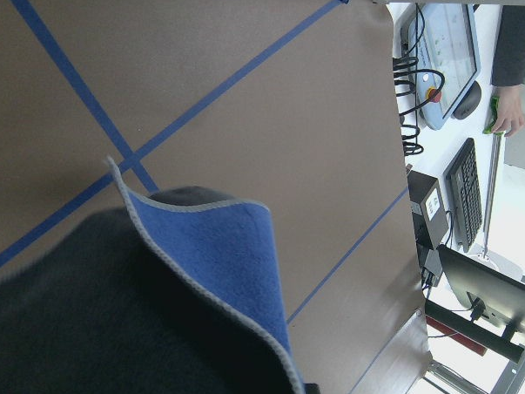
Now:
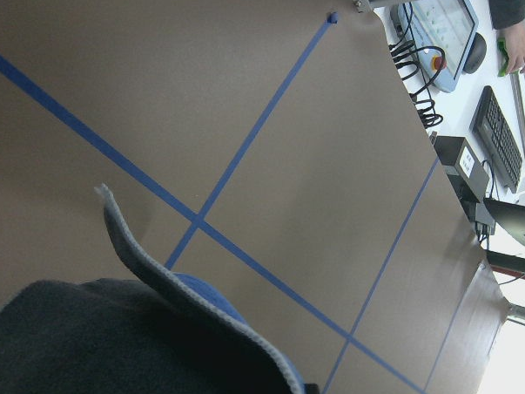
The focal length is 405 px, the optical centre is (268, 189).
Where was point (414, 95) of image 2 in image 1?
[402, 115]
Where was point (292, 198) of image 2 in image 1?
[246, 176]
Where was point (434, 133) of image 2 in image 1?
[409, 166]
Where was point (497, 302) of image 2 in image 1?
[421, 355]
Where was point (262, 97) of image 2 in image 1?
[243, 49]
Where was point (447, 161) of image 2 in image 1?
[413, 198]
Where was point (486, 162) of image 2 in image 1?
[449, 213]
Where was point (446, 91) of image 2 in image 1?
[432, 128]
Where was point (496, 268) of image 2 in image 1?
[431, 319]
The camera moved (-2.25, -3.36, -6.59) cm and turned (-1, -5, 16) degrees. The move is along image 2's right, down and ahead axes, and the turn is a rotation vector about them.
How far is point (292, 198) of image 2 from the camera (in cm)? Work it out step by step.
In image 1: (246, 176)
Lens distortion: small
With the camera's turn undone = (246, 176) rotated by (1, 5, -16) degrees = (277, 171)
Shift in y = 171 - 198 = -27 px
Pixels from centre = 171 - 189 = -18 px
Depth = (focal length × move down - pixels from centre × move ahead) / shift = (405 × (-3.36) - (-18) × (-6.59)) / (-27) = (-1360.8 - 118.62) / (-27) = -1479.42 / (-27) = 54.8 cm
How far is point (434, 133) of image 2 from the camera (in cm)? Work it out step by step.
In image 1: (409, 166)
Lens distortion: small
With the camera's turn undone = (409, 166) rotated by (1, 5, -16) degrees = (436, 114)
Shift in y = 114 - 133 = -19 px
Pixels from centre = 114 - 189 = -75 px
Depth = (focal length × move down - pixels from centre × move ahead) / shift = (405 × (-3.36) - (-75) × (-6.59)) / (-19) = (-1360.8 - 494.25) / (-19) = -1855.05 / (-19) = 97.6 cm
